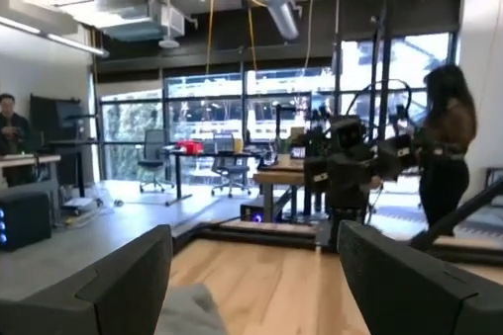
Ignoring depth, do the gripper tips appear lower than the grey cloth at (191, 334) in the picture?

No.

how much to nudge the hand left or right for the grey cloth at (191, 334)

It's 49 mm to the left.

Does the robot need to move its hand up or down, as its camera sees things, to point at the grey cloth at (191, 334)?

Down, in the image.

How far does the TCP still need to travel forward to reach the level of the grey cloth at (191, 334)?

Estimated 197 mm.

